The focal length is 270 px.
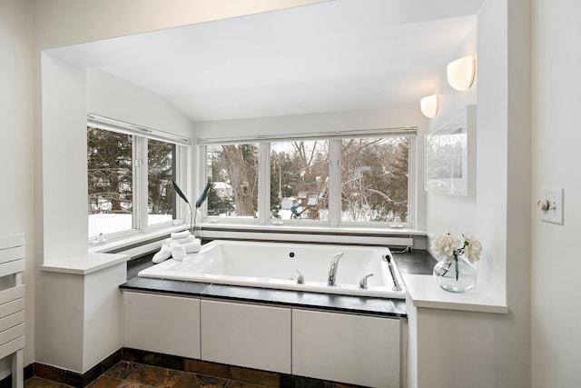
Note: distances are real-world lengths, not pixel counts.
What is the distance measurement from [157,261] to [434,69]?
2.76m

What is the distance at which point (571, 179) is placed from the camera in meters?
0.82

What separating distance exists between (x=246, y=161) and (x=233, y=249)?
42.1 inches

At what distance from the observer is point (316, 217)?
310 centimetres

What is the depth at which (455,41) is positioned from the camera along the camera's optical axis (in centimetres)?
183

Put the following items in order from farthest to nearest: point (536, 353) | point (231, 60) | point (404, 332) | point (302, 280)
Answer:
point (231, 60) > point (302, 280) > point (404, 332) > point (536, 353)

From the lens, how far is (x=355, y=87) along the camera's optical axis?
97.9 inches

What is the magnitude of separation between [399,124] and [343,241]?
51.5 inches

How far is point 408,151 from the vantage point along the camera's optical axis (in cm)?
282

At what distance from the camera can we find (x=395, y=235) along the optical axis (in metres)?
2.73

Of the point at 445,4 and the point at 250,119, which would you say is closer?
the point at 445,4

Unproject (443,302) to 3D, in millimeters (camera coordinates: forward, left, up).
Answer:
(1116, -625, -441)

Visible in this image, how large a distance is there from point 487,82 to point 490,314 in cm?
99

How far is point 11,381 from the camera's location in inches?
60.2

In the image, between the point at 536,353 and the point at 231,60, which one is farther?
the point at 231,60

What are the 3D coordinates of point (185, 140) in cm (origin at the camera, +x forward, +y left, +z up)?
(321, 123, 63)

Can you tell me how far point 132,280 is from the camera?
1915 millimetres

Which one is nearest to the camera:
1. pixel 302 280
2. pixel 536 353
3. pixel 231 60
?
pixel 536 353

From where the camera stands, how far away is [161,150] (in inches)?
116

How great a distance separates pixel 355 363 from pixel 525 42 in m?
1.65

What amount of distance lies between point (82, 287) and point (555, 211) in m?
2.25

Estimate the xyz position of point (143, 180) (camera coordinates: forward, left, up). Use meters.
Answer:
(2.65, 1.42, 0.13)

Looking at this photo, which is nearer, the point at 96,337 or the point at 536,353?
the point at 536,353
